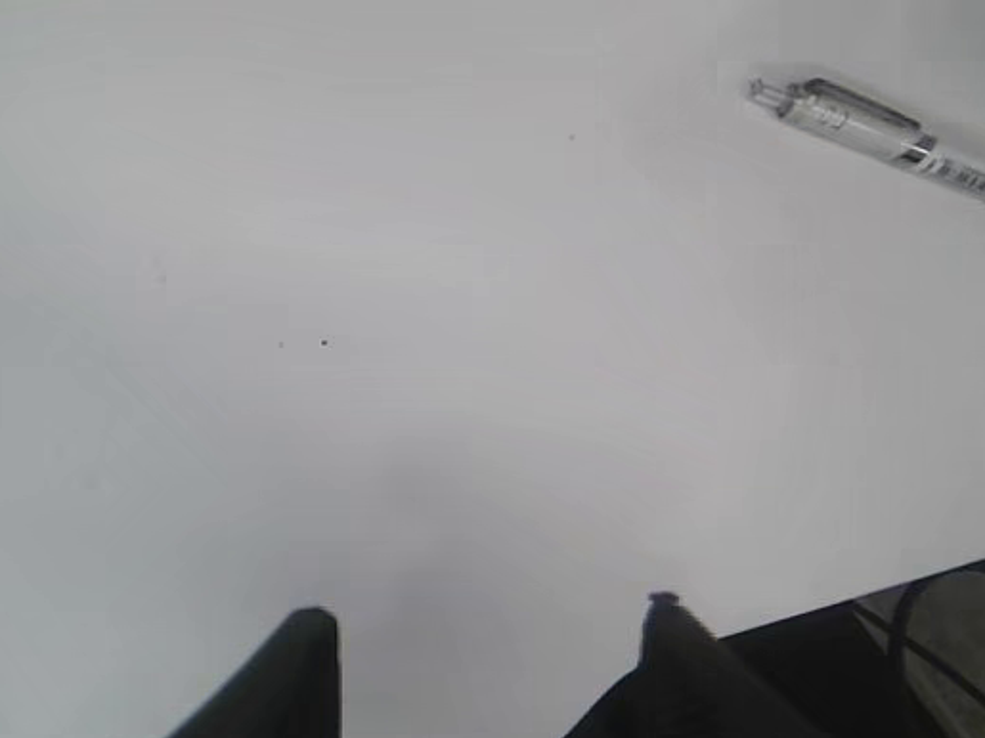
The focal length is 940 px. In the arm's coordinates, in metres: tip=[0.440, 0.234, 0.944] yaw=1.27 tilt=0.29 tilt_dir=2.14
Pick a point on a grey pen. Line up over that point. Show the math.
Grey pen: at (813, 106)
Spot straight below the gripper: (377, 444)
Error right in the picture ~ 0.135 m
Error up in the picture ~ 0.105 m
Picture right, in the arm's axes = (cos(yaw), sin(yaw)) = (cos(1.27), sin(1.27)) = (0.296, 0.955)
Picture up, in the arm's axes = (-sin(yaw), cos(yaw)) = (-0.955, 0.296)
Move = error right * picture right + error up * picture up = 0.135 * (0.296, 0.955) + 0.105 * (-0.955, 0.296) = (-0.060, 0.160) m
Goal = tip + move = (0.440, 0.234) + (-0.060, 0.160) = (0.380, 0.394) m
Length of the move = sqrt((-0.060)**2 + 0.160**2) = 0.171 m
Lined up before the move (within 0.02 m)? 0.171 >= 0.02, so no
